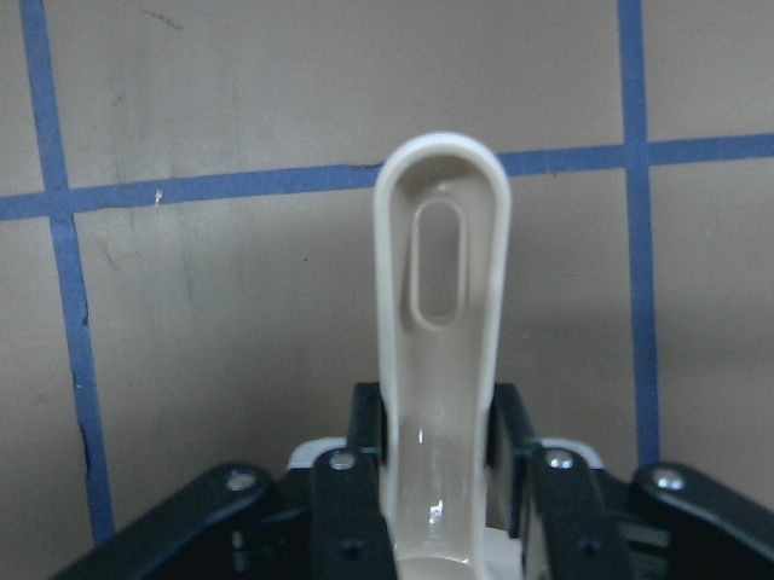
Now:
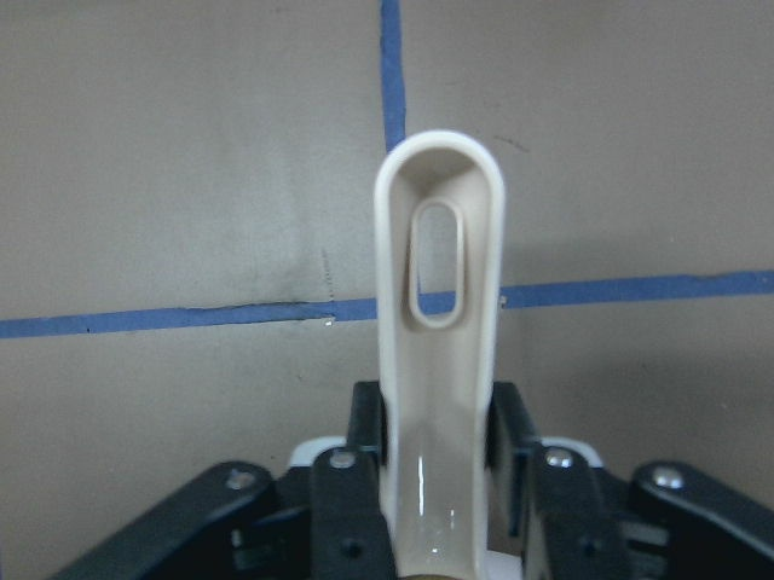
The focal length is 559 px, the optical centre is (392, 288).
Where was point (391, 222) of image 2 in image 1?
moved
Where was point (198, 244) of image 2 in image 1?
out of view
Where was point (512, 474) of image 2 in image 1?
on the gripper
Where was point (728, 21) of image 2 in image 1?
out of view
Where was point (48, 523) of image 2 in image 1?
out of view
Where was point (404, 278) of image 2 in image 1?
moved
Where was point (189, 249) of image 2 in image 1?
out of view
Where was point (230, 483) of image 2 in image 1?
on the gripper
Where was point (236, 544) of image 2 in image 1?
on the gripper
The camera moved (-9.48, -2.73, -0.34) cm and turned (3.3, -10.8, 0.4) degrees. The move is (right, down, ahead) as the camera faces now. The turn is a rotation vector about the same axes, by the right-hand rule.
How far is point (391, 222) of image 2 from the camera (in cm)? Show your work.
Match in image 1: it moved, so can't triangulate
Depth by eye ≈ 14.0 cm
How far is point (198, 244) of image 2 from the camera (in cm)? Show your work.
Match in image 1: out of view, so can't triangulate
Depth by eye ≈ 27.7 cm
